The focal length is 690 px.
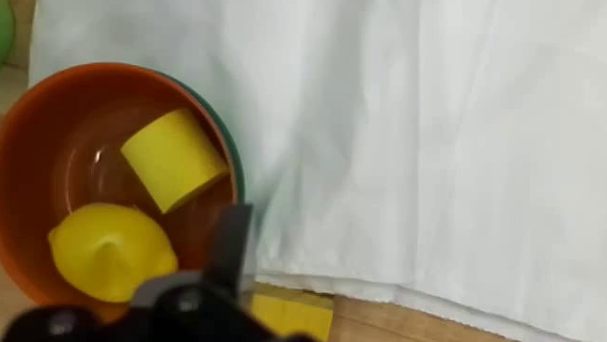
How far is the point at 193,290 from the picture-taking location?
116mm

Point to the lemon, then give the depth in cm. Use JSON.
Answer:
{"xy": [108, 254], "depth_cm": 30.8}

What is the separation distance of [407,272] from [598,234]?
4.36 inches

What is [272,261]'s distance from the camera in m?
0.343

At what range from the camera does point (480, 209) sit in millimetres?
364

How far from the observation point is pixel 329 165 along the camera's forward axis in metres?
0.351

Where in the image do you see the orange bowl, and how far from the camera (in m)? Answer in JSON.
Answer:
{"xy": [29, 163], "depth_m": 0.332}

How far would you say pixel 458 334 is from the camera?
0.366 meters

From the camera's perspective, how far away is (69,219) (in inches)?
12.68

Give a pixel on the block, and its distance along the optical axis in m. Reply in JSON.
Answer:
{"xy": [294, 312], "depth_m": 0.323}

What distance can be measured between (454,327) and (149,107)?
0.639ft

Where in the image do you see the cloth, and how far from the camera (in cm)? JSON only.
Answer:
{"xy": [516, 76], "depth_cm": 36.3}

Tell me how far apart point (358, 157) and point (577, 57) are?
5.06 inches

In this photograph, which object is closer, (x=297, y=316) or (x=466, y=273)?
(x=297, y=316)

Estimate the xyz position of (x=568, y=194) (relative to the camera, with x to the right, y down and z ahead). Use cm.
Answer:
(14.0, 1.3, 36.1)

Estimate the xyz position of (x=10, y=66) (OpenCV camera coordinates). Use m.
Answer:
(-0.160, -0.057, 0.380)

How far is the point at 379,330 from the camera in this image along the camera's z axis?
0.369 m

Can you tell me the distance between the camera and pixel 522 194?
14.27 inches

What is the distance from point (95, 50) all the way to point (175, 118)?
84 millimetres

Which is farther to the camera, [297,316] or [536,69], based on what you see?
[536,69]
